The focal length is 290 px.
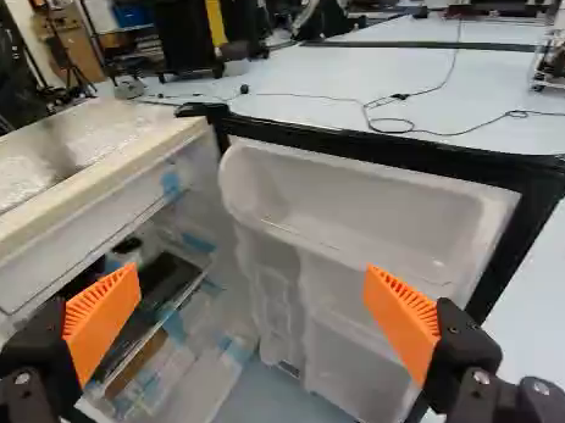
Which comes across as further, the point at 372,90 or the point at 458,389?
the point at 372,90

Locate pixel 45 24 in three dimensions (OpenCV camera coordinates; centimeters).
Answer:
(-328.1, -259.9, 363.9)

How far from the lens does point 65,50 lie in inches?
146.61

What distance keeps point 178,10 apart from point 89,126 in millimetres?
3974

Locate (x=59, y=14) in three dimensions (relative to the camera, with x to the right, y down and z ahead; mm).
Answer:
(-3275, -2911, 3869)

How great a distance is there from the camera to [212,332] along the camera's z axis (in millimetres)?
921

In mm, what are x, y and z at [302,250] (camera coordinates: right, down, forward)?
(32, 66, 497)

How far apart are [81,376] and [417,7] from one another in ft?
25.967

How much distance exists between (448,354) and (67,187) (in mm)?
414

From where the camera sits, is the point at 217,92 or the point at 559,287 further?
the point at 217,92

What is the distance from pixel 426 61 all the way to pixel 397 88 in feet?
2.976

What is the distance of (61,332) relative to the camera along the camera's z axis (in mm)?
111

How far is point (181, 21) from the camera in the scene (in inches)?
141.71

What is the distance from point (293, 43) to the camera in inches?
193.02

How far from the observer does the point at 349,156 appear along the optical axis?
15.49 inches

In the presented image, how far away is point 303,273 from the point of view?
1.721 feet

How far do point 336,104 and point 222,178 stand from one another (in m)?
2.431

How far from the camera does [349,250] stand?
0.448 metres

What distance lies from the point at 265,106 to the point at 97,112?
2.406 metres

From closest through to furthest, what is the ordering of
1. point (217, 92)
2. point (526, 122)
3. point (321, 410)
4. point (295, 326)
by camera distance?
point (295, 326) < point (321, 410) < point (526, 122) < point (217, 92)

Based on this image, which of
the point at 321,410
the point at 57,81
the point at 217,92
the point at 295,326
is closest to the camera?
the point at 295,326

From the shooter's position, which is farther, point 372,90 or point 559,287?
point 372,90

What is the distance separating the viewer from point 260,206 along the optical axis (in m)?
0.531
